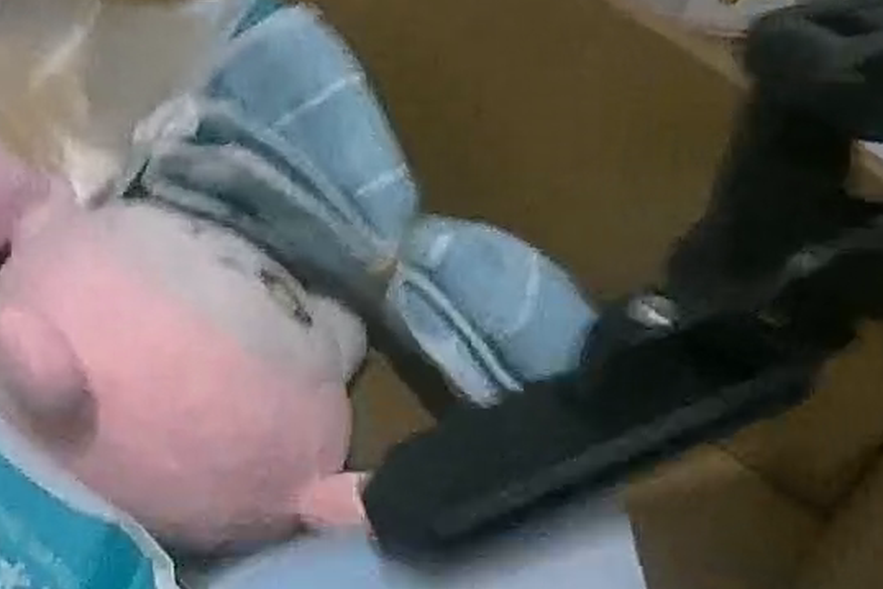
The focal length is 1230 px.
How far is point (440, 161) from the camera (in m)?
0.406
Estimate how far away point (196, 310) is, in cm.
27.1
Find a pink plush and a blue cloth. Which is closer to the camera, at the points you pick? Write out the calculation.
Pink plush: pixel (184, 379), depth ≈ 26.8 cm
Blue cloth: pixel (284, 150), depth ≈ 32.2 cm
Comparison: 26.8 < 32.2
Closer: pink plush
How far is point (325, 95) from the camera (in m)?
0.337
